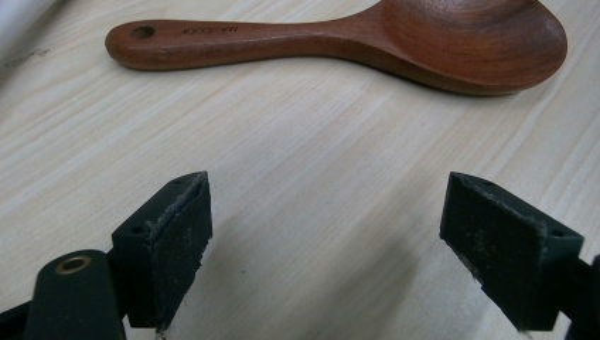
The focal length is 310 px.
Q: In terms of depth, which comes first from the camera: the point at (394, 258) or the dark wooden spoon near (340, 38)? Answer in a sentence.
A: The point at (394, 258) is closer.
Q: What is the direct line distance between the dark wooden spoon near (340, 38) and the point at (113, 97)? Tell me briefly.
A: About 10.4 centimeters, straight-line.
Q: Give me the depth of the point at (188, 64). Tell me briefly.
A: 13.8 centimeters.
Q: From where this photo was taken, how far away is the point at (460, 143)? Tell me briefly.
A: Looks like 13.5 centimeters.
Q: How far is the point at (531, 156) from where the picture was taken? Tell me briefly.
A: Estimated at 13.4 centimeters.
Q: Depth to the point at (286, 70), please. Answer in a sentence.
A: It's 14.7 centimeters away.
